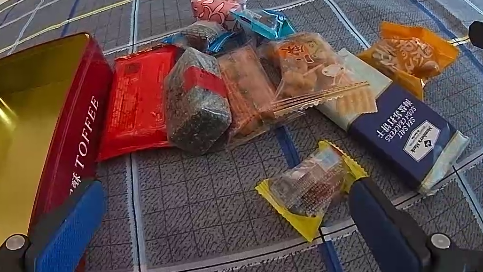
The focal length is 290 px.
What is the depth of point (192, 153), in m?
0.188
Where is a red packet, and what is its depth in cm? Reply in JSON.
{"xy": [136, 101], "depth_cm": 21.0}
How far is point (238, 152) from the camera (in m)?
0.184
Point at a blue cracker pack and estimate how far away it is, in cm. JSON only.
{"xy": [399, 139], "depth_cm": 15.3}
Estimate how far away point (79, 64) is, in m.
0.190
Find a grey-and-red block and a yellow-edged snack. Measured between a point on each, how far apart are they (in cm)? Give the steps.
Grey-and-red block: at (197, 101), depth ≈ 16.5 cm
Yellow-edged snack: at (310, 186), depth ≈ 14.0 cm
Gap across the image ≈ 7.4 cm
Depth gap = 16.5 - 14.0 = 2.5 cm
Distance = √(gap across the image² + depth gap²) = √(7.4² + 2.5²) = 7.8 cm
